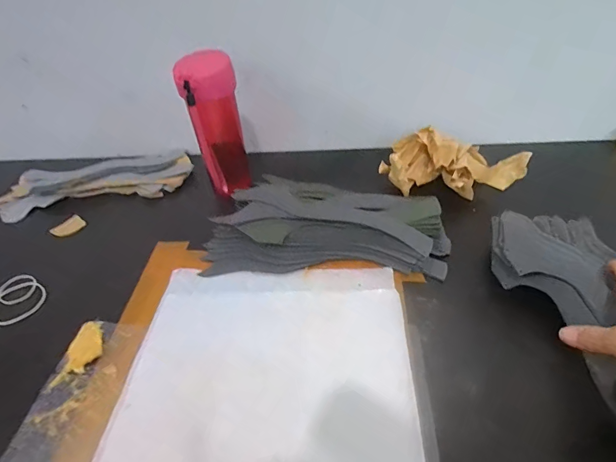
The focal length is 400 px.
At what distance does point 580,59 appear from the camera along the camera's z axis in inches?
24.56

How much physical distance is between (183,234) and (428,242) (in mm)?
425

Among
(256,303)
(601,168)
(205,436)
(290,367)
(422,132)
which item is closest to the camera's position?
(205,436)

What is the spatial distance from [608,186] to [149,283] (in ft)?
2.31

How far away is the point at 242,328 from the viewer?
41.1 cm

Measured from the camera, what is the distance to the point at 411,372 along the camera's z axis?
1.159 ft

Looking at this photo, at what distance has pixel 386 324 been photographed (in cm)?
39.8

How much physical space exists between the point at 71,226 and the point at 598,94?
856 mm

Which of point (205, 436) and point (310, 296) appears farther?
point (310, 296)

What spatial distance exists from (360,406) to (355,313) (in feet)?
0.32

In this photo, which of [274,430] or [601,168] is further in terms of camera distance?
[601,168]

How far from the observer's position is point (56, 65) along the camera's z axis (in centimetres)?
67.3

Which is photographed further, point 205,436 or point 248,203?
point 248,203

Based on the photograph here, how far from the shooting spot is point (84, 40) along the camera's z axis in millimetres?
749

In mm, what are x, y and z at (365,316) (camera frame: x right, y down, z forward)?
(60, 89, 409)

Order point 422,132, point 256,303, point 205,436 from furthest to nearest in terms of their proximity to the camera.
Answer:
point 422,132 > point 256,303 > point 205,436

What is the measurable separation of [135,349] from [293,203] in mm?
242

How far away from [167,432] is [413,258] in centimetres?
29.6

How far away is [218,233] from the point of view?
1.693 feet

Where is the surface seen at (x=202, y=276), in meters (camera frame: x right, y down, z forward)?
(-0.125, 0.055, 0.476)

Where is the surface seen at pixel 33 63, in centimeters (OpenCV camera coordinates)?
(-40.8, -24.9, 60.9)

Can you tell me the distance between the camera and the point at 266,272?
1.545 ft

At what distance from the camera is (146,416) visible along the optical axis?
1.153 ft
